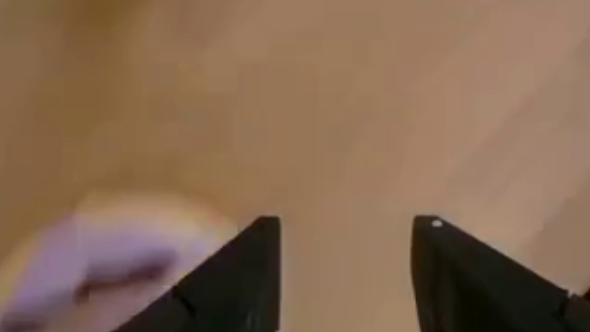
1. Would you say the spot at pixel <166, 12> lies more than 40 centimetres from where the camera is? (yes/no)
No
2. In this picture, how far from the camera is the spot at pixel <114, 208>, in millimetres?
176 millimetres
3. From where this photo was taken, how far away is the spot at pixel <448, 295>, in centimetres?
9 centimetres
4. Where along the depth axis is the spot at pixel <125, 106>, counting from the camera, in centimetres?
17 centimetres
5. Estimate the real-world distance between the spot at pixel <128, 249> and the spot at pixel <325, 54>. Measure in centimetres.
8 centimetres
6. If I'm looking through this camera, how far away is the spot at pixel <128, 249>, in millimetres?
181 millimetres
